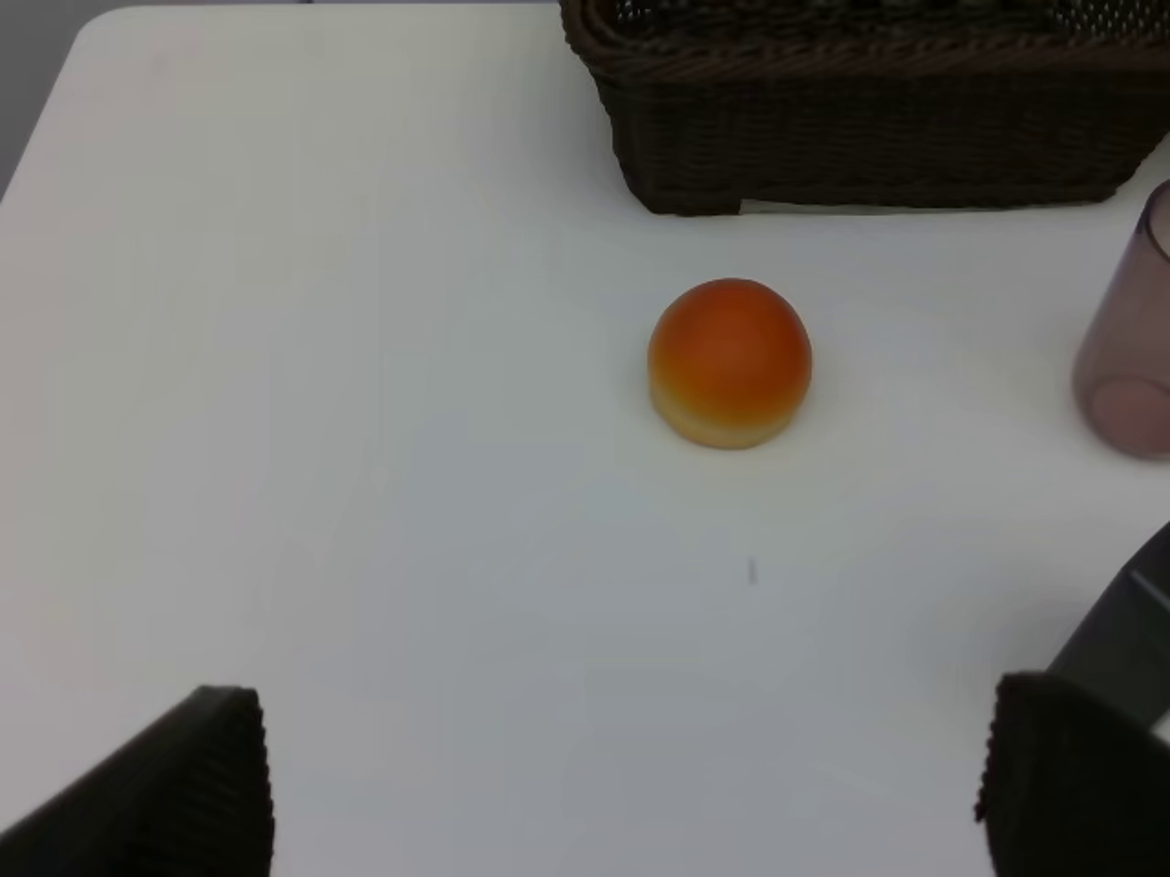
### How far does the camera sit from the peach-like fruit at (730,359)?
Along the camera's viewing axis, the peach-like fruit at (730,359) is 0.423 m out.

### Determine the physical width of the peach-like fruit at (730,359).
Side to side, the width of the peach-like fruit at (730,359) is about 0.064 m.

